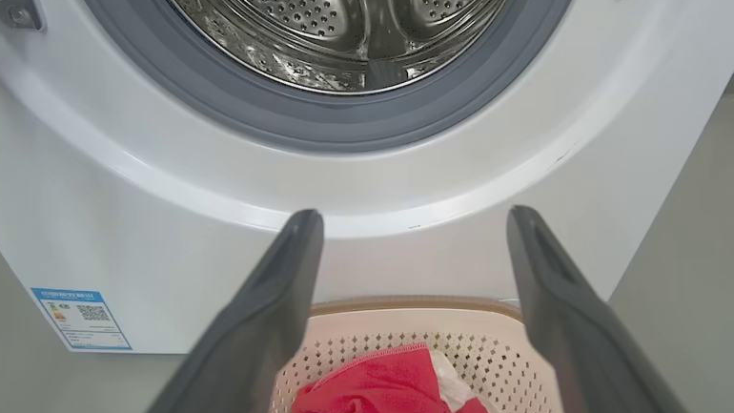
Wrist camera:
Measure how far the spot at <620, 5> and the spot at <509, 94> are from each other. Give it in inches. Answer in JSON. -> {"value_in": 3.8}
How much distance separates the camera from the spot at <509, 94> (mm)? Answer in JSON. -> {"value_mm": 334}
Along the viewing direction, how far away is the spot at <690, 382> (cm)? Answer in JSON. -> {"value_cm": 53.4}
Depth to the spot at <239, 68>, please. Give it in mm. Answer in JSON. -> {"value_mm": 368}
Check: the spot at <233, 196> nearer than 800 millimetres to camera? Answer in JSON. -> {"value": true}
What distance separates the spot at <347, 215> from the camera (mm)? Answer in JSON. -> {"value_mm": 417}
